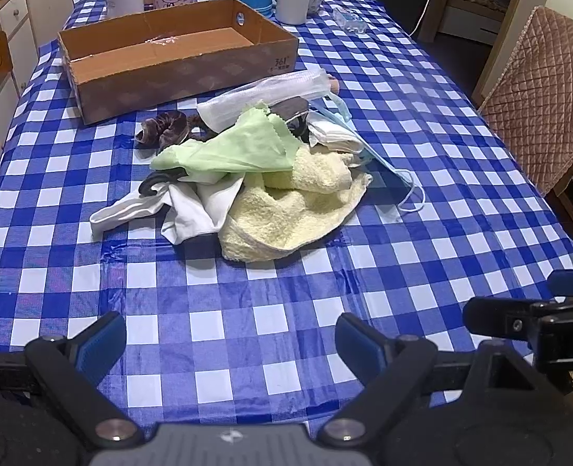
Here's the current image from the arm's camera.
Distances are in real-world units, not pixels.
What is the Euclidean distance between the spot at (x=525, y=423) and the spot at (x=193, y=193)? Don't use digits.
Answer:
three hundred forty-three millimetres
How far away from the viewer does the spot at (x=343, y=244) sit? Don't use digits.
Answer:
four hundred one millimetres
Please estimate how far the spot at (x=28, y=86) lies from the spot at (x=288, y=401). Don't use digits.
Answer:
six hundred twenty-one millimetres
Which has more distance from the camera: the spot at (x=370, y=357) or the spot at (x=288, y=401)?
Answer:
the spot at (x=288, y=401)
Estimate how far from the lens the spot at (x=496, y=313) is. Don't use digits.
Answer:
one hundred sixty-four millimetres
